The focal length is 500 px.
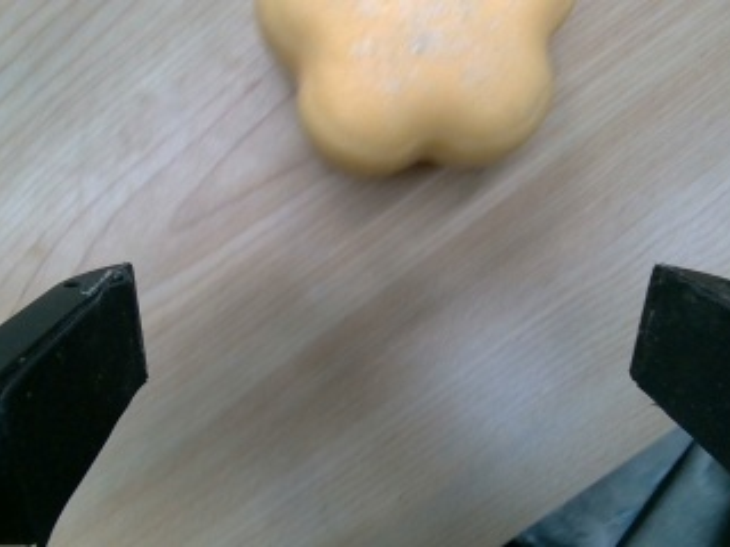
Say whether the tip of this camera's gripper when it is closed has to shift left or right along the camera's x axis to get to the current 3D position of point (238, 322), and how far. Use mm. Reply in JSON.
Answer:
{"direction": "left", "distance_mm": 37}

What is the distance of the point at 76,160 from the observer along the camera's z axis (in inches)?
4.82

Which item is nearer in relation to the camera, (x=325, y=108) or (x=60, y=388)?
(x=60, y=388)

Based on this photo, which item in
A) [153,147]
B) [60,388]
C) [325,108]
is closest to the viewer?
[60,388]

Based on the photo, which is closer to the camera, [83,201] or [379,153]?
[379,153]

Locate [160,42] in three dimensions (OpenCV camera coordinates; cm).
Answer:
(-5.1, -5.8, 12.0)

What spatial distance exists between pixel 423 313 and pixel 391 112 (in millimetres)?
58

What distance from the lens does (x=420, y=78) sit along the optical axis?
0.092 m

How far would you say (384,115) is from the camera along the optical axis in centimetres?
9.3

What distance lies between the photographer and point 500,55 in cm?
9.2

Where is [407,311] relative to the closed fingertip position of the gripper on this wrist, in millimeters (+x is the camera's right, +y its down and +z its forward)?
(8, 8, 20)

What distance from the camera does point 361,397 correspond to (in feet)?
0.442

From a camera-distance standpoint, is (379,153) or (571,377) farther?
(571,377)

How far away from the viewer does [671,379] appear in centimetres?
8.6

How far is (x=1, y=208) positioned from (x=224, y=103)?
6.5 centimetres

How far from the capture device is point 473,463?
13.9cm

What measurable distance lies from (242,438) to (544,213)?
101mm

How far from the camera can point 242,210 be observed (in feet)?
0.415

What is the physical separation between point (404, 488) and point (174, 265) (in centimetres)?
8.8

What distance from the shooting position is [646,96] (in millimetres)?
128

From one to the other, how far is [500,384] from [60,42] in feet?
0.472

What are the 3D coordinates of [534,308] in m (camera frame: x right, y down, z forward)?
(0.045, 0.009, 0.134)

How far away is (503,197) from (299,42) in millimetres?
64

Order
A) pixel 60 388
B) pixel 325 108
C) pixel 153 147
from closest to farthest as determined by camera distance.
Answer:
pixel 60 388 < pixel 325 108 < pixel 153 147

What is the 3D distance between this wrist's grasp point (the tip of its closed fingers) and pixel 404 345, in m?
0.028

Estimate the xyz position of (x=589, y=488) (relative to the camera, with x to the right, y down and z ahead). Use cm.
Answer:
(6.2, 6.0, 14.1)

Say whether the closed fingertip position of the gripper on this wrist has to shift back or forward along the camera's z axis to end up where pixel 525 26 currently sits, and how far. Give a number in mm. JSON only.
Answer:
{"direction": "back", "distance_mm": 19}
